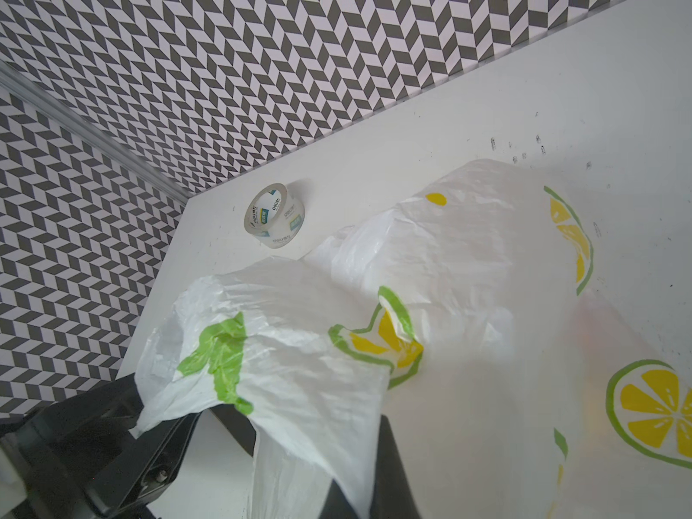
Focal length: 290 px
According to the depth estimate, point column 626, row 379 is 22.0 cm from the camera.
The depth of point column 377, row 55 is 47.9 cm.
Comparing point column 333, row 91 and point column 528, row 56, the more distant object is point column 333, row 91.
